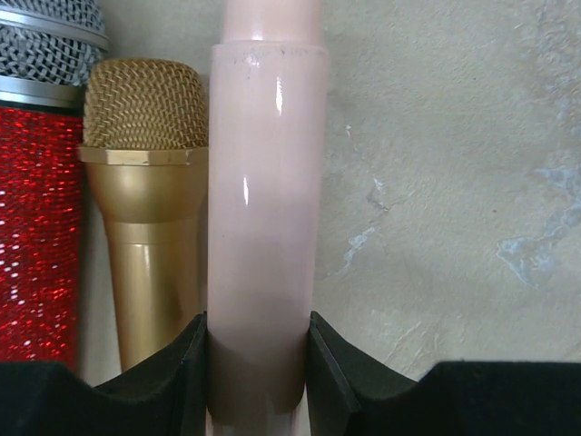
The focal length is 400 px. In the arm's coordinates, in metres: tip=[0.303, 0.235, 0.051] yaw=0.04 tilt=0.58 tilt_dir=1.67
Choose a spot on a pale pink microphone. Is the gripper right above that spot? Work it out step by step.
Pale pink microphone: pixel (270, 54)
Where the gripper would land: (258, 319)
Gap right in the picture: about 0.005 m
Gap up in the picture: about 0.084 m
Picture right, in the arm's axes = (cos(yaw), sin(yaw)) = (cos(0.04), sin(0.04)) = (0.999, 0.040)
Picture up, in the arm's axes = (-sin(yaw), cos(yaw)) = (-0.040, 0.999)
Move = gap right * picture right + gap up * picture up = 0.005 * (0.999, 0.040) + 0.084 * (-0.040, 0.999) = (0.002, 0.084) m
New position = tip + move = (0.303, 0.235) + (0.002, 0.084) = (0.305, 0.319) m
Length of the move = sqrt(0.002^2 + 0.084^2) = 0.084 m
Lined up (within 0.02 m)? 0.084 >= 0.02, so no
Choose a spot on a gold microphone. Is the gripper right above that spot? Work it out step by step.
Gold microphone: pixel (143, 150)
Where the gripper would land: (258, 319)
Gap right in the picture: about -0.037 m
Gap up in the picture: about 0.062 m
Picture right, in the arm's axes = (cos(yaw), sin(yaw)) = (cos(0.04), sin(0.04)) = (0.999, 0.040)
Picture up, in the arm's axes = (-sin(yaw), cos(yaw)) = (-0.040, 0.999)
Move = gap right * picture right + gap up * picture up = -0.037 * (0.999, 0.040) + 0.062 * (-0.040, 0.999) = (-0.039, 0.060) m
New position = tip + move = (0.303, 0.235) + (-0.039, 0.060) = (0.264, 0.295) m
Length of the move = sqrt((-0.039)^2 + 0.060^2) = 0.072 m
Lined up (within 0.02 m)? 0.072 >= 0.02, so no
